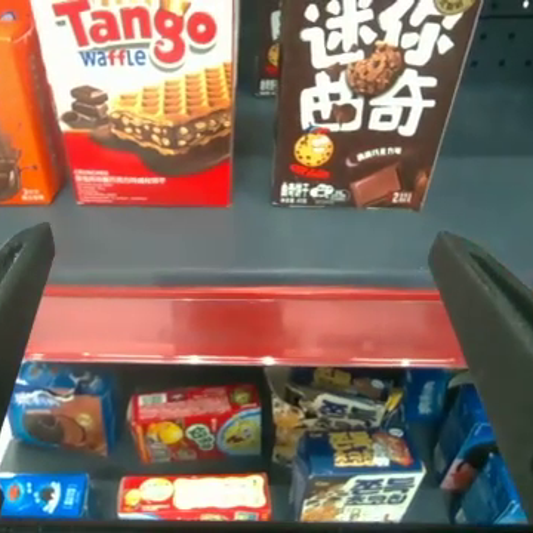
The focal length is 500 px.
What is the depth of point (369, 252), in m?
0.266
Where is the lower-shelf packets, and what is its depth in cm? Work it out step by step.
Pixel: (196, 422)
Endpoints: (131, 428), (259, 419)
Apparent span = √((259 − 131)² + (428 − 419)²) = 128 px
Physical span ≈ 14.7 cm
Depth = focal length × physical span ÷ apparent span = 500 × 14.7 ÷ 128 = 57.4 cm
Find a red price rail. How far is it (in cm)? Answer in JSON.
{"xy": [233, 326], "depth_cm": 25.3}
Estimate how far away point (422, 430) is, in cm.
63.3
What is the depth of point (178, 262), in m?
0.262
